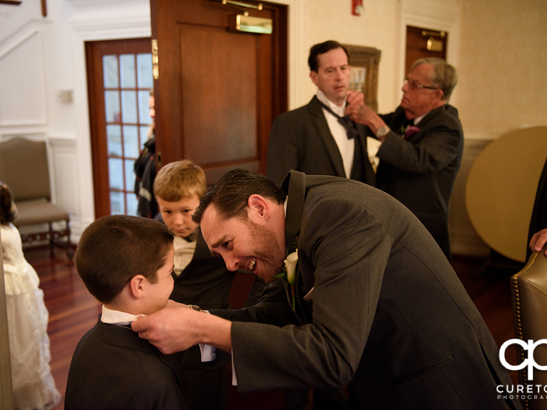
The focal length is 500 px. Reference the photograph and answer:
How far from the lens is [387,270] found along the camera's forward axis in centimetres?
126

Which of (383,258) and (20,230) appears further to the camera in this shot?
(20,230)

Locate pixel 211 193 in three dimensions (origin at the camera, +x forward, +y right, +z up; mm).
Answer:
(1401, -171, 32)

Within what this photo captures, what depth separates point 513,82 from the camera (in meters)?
5.14

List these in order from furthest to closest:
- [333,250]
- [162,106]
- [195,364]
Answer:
[162,106] → [195,364] → [333,250]

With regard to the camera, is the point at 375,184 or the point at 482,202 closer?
the point at 375,184

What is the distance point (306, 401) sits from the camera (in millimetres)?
2701

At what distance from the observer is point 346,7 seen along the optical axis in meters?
4.10

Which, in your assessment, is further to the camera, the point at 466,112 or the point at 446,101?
the point at 466,112

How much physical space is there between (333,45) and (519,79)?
3076 millimetres

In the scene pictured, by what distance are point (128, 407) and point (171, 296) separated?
2.76ft

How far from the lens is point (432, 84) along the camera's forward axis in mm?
3053

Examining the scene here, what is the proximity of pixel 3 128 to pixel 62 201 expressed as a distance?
3.33 ft

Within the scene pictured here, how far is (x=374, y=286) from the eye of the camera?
44.6 inches

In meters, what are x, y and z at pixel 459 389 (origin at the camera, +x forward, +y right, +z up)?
(1.30, 0.47, -0.47)

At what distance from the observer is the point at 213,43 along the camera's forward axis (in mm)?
3228

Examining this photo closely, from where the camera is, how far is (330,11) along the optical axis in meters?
3.96

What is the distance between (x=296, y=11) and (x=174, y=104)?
1.27 meters

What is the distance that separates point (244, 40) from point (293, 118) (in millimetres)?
922

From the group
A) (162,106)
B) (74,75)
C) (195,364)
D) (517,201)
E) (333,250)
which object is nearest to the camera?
(333,250)

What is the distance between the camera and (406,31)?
489 cm

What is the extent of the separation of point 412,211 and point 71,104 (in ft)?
13.5

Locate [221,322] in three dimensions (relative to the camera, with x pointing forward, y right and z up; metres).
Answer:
(1.16, -0.12, -0.27)
